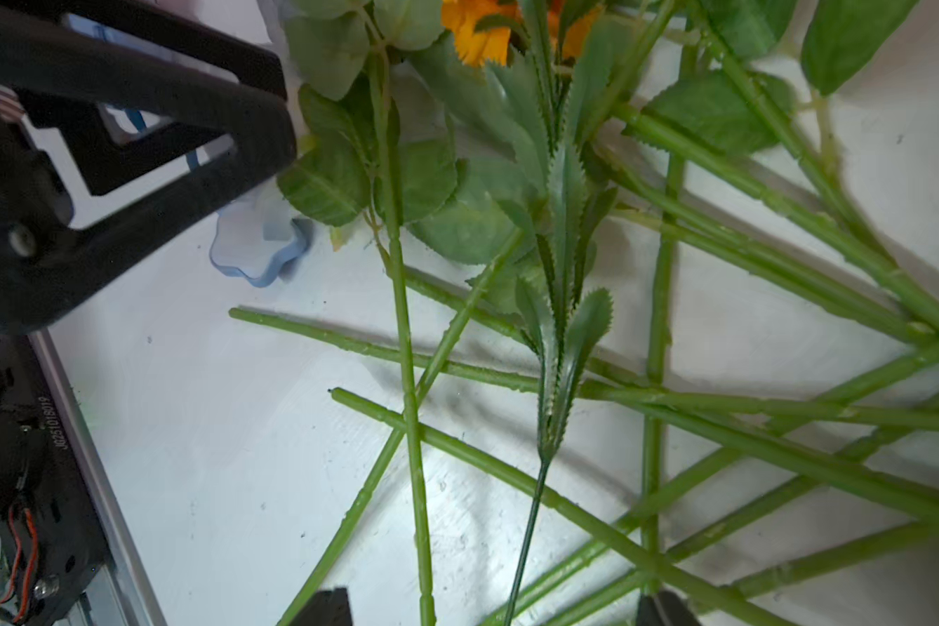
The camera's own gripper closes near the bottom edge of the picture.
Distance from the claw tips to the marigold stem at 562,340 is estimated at 8 centimetres.
